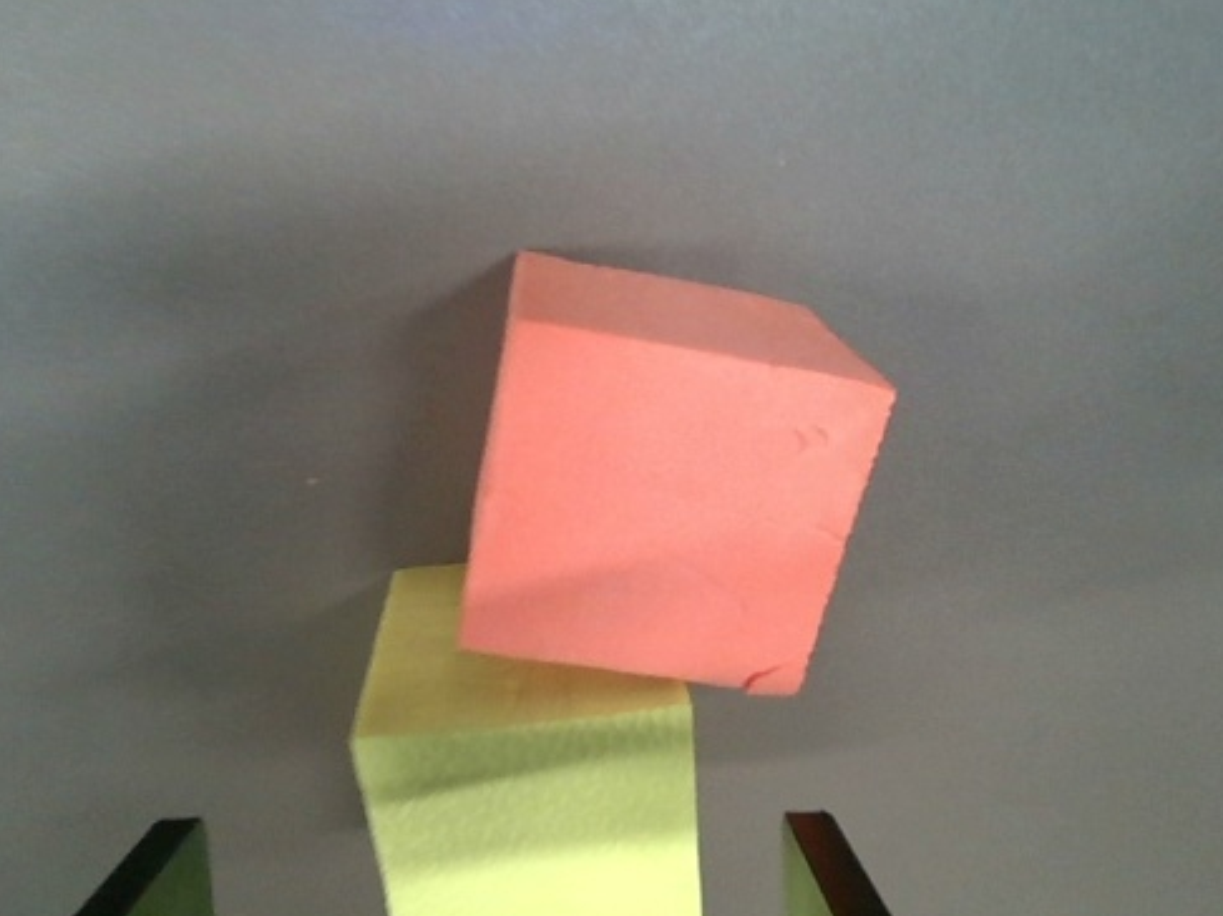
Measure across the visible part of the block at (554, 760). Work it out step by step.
True size ~ 5.9 cm
Edge pixels: (358, 779), (691, 747)
Size in pixels = sqrt((691 - 358)**2 + (779 - 747)**2) = 335 px
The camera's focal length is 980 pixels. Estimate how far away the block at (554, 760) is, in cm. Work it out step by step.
Distance = focal length * true size / size in pixels = 980 * 5.9 / 335 = 17.3 cm
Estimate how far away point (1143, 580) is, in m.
0.232
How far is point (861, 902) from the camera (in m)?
0.120
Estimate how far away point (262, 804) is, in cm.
25.0
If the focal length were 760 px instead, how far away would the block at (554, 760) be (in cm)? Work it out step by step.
Distance = focal length * true size / size in pixels = 760 * 5.9 / 335 = 13.4 cm
